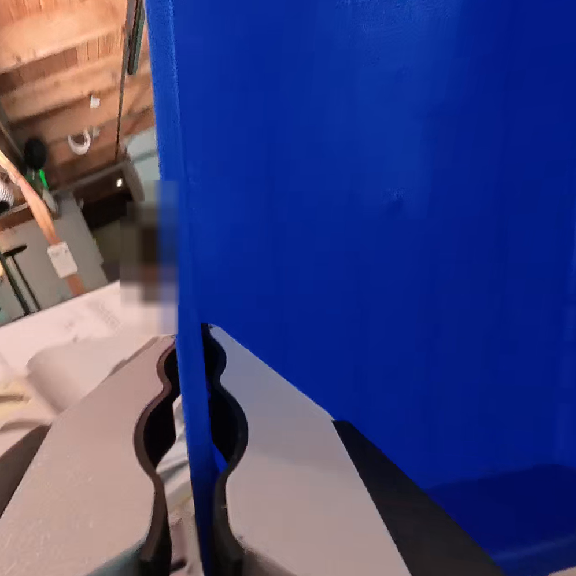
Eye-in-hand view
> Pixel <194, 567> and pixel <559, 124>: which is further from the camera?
It's pixel <194, 567>.
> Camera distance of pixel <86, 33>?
4.328 m from the camera.
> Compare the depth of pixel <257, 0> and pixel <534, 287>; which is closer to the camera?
Pixel <257, 0> is the nearer one.
